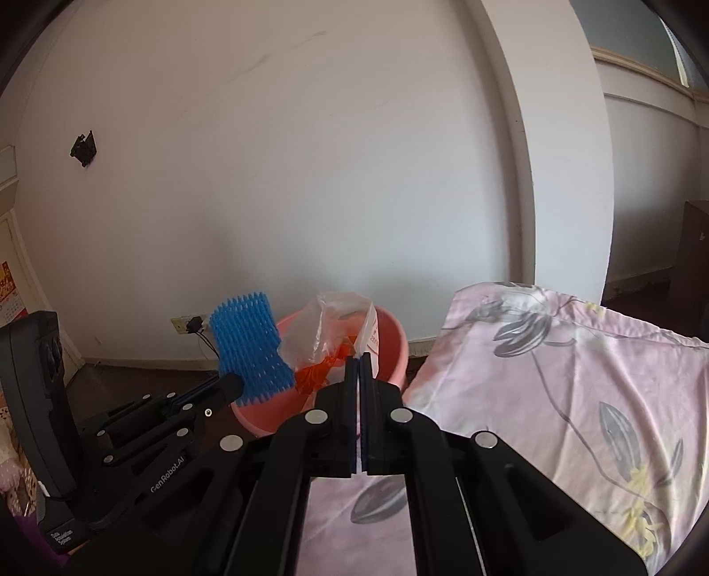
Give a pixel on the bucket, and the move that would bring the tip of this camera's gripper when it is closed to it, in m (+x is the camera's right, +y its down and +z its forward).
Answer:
(395, 337), offset (0.044, 0.015, 0.181)

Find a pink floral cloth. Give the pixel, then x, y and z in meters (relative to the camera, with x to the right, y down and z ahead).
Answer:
[576,377], at (0.225, 0.087, 0.201)

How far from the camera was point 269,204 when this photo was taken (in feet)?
2.376

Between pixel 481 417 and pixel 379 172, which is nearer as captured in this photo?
pixel 481 417

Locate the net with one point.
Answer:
(248, 346)

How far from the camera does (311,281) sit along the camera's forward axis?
84.6 cm

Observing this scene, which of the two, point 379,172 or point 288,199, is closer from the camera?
point 379,172

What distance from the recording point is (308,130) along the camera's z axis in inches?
23.55

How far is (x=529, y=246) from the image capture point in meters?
0.602

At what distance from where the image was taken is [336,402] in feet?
0.296

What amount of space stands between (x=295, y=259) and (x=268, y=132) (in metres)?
0.386

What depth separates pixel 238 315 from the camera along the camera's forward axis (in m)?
0.208

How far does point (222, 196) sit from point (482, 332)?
780mm

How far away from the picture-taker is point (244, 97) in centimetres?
55.4

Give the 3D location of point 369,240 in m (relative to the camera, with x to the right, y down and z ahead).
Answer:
(0.036, -0.143, 0.745)

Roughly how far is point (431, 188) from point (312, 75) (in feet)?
1.395

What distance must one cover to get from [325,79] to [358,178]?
279mm

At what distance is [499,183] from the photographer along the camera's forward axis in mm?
595

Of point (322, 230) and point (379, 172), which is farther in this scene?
point (322, 230)

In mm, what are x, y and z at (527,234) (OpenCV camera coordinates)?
(444, -150, 597)
